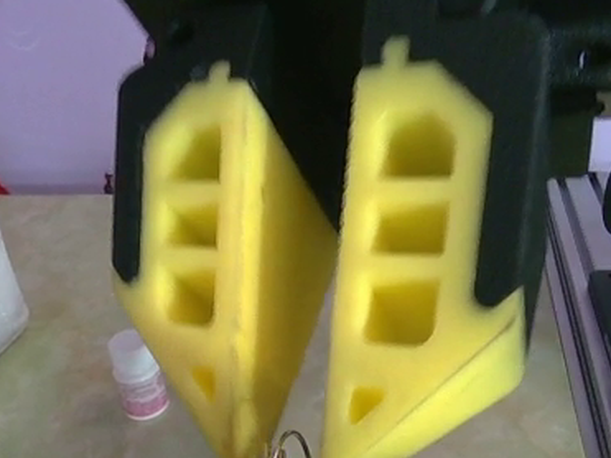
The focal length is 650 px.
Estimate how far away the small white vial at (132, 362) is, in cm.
40.0
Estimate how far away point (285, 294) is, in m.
0.118
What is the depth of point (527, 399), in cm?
37.7
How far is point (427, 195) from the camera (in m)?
0.090
